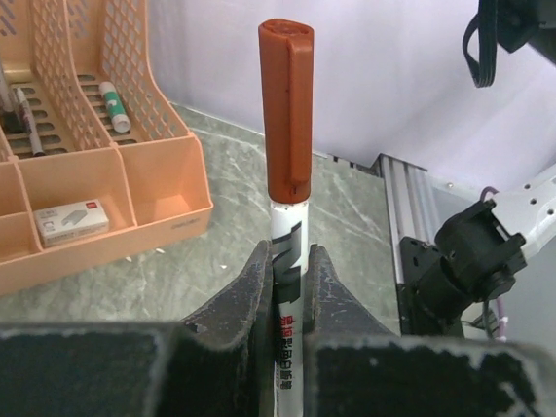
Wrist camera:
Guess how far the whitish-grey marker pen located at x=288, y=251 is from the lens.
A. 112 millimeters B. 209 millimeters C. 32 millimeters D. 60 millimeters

A

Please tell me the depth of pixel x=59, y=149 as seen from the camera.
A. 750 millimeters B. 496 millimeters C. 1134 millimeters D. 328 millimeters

B

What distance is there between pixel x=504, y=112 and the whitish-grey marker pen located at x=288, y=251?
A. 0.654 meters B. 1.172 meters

A

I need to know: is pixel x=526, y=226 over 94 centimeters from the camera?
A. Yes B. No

B

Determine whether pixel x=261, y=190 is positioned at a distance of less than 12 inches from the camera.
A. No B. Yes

A

